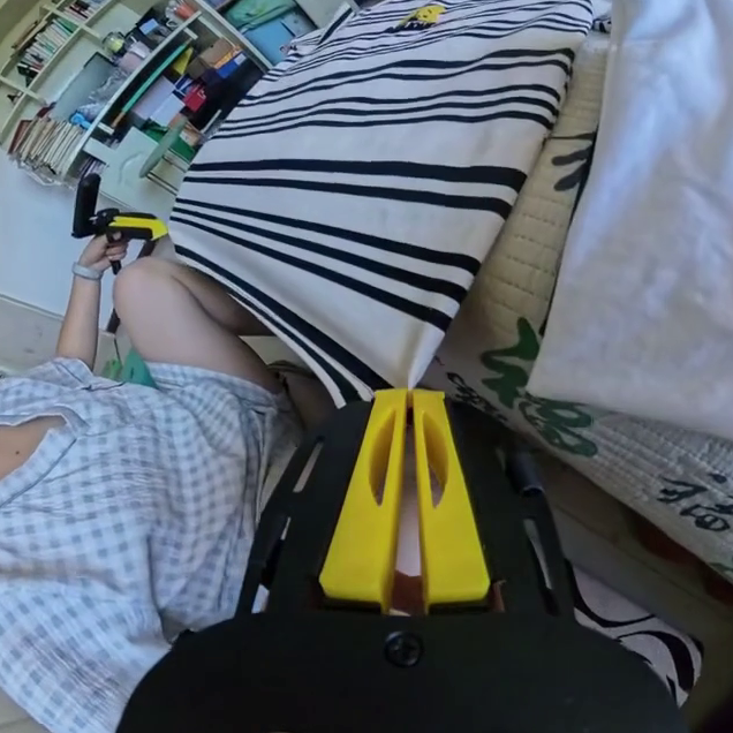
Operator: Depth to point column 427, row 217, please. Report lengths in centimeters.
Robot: Approx. 17.8 cm
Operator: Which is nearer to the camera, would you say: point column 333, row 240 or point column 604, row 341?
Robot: Point column 604, row 341
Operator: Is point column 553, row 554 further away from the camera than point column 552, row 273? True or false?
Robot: False
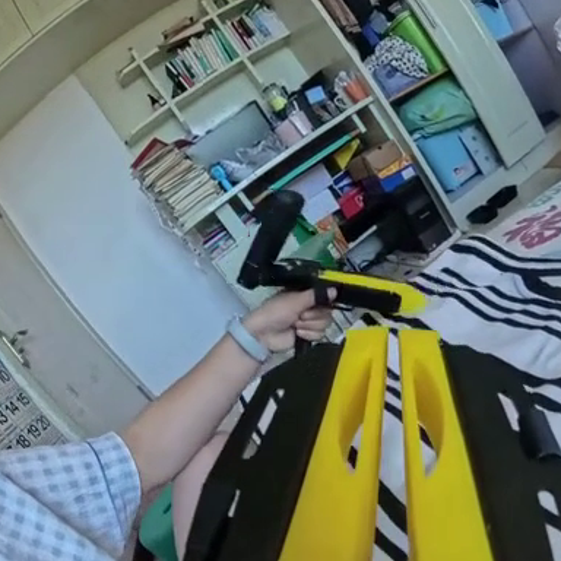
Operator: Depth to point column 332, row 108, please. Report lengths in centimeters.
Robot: Approx. 200.4 cm
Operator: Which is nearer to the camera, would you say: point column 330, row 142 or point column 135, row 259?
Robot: Point column 330, row 142
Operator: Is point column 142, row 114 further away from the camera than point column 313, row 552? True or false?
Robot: True
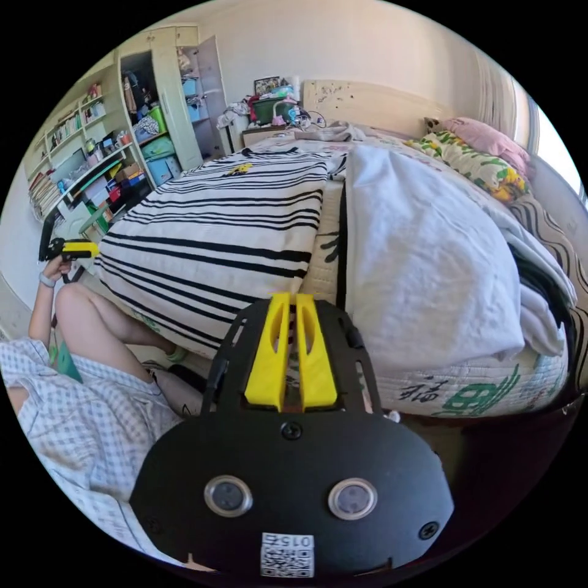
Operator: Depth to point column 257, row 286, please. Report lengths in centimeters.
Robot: Approx. 16.9 cm
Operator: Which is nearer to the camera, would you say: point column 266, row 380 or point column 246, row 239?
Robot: Point column 266, row 380
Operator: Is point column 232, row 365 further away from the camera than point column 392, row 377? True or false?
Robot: False
